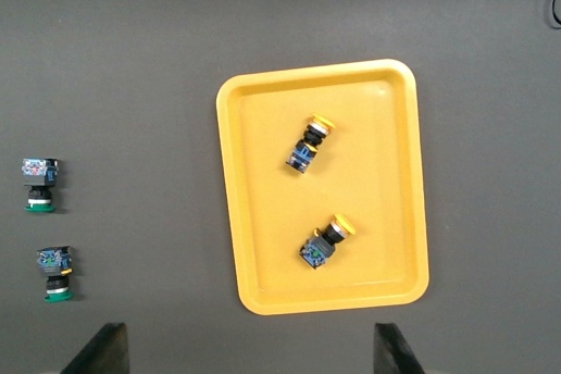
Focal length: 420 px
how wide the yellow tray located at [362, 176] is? About 26.3 cm.
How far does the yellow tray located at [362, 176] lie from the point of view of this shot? Approximately 59.1 cm.
